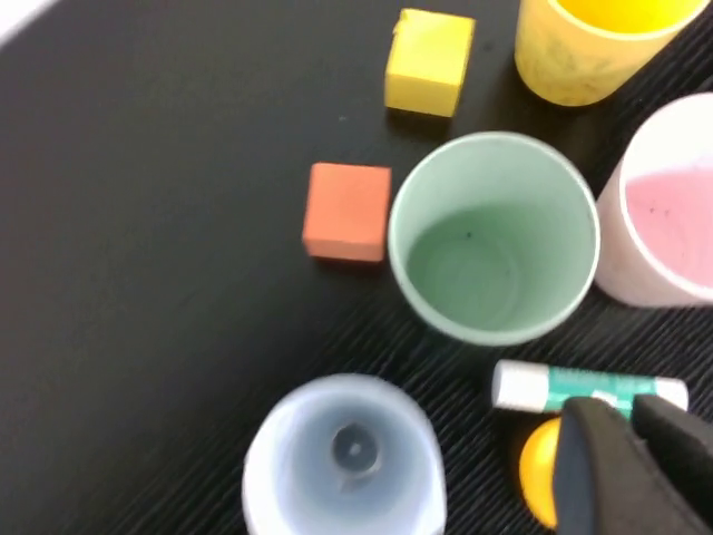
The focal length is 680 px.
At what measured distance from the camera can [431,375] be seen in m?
0.326

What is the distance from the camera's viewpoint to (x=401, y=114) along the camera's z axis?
1.187 feet

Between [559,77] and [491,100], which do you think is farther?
[491,100]

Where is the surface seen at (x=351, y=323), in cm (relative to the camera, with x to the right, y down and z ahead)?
(-0.4, 2.4, 33.5)

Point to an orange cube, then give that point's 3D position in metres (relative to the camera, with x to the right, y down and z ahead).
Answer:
(348, 208), at (-0.005, -0.029, 0.301)

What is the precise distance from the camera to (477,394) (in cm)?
32.3

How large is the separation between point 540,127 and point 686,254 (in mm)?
96

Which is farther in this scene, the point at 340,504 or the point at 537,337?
the point at 537,337

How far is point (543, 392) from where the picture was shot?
0.993 ft

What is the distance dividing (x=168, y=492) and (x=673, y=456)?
267 millimetres

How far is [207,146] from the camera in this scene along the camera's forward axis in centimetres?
36.8

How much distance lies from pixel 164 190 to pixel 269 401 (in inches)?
5.01

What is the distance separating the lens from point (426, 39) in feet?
1.034

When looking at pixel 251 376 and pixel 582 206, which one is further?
pixel 251 376

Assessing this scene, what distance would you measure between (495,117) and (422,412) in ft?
0.521

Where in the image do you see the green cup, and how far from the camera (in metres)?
[490,251], 0.339 metres

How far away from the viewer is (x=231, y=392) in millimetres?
329

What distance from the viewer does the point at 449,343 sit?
1.080ft

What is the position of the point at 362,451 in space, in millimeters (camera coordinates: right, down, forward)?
(2, 81, 311)
